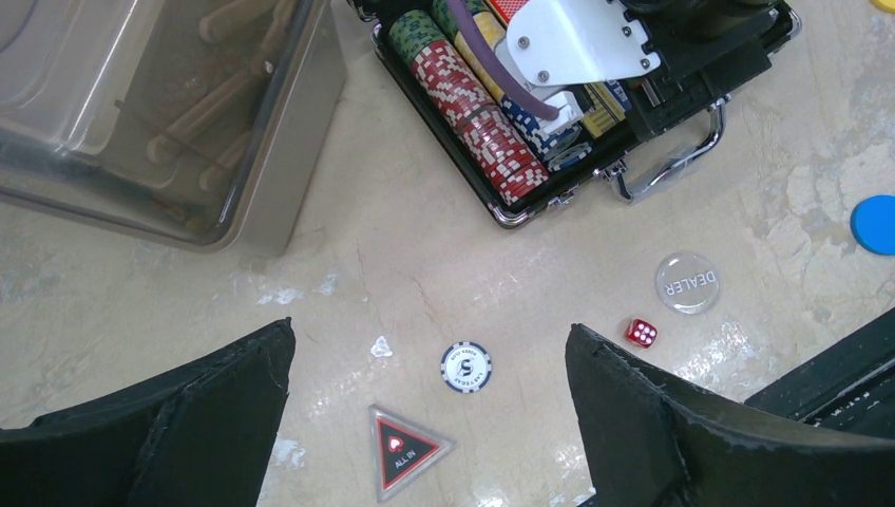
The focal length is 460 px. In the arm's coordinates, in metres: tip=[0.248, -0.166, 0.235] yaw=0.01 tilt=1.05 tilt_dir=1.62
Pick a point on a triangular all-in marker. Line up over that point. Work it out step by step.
Triangular all-in marker: pixel (412, 448)
Where the gripper would land: (458, 345)
Gap right in the picture: about -0.036 m
Gap up in the picture: about -0.079 m
Picture right, in the arm's axes = (cos(yaw), sin(yaw)) = (cos(0.01), sin(0.01)) = (1.000, 0.010)
Picture up, in the arm's axes = (-sin(yaw), cos(yaw)) = (-0.010, 1.000)
Move = gap right * picture right + gap up * picture up = -0.036 * (1.000, 0.010) + (-0.079) * (-0.010, 1.000) = (-0.035, -0.079) m
Target = tip + move = (0.248, -0.166) + (-0.035, -0.079) = (0.213, -0.245) m
Distance to move = sqrt((-0.035)^2 + (-0.079)^2) = 0.086 m
Lined up to begin with (within 0.02 m)? 0.086 >= 0.02, so no
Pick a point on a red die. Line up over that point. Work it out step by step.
Red die: pixel (642, 332)
Where the gripper would land: (458, 345)
Gap right in the picture: about 0.142 m
Gap up in the picture: about 0.010 m
Picture right, in the arm's axes = (cos(yaw), sin(yaw)) = (cos(0.01), sin(0.01)) = (1.000, 0.010)
Picture up, in the arm's axes = (-sin(yaw), cos(yaw)) = (-0.010, 1.000)
Move = gap right * picture right + gap up * picture up = 0.142 * (1.000, 0.010) + 0.010 * (-0.010, 1.000) = (0.142, 0.011) m
Target = tip + move = (0.248, -0.166) + (0.142, 0.011) = (0.390, -0.155) m
Distance to move = sqrt(0.142^2 + 0.011^2) = 0.142 m
Lined up to begin with (within 0.02 m)? 0.142 >= 0.02, so no
